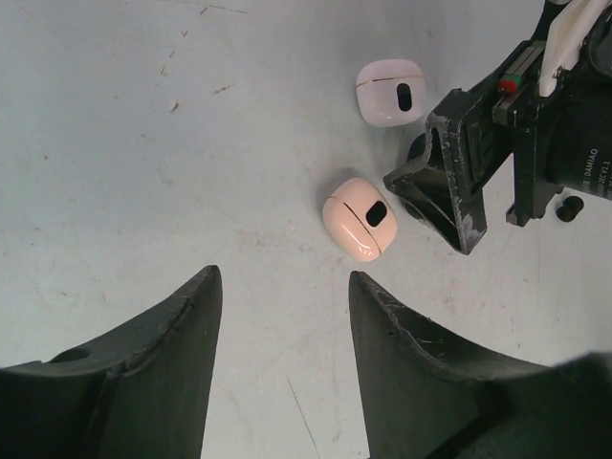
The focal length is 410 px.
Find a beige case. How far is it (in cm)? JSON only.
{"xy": [360, 222], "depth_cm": 26.7}
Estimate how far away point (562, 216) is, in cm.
38.6
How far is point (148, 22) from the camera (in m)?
0.23
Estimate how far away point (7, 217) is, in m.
0.21
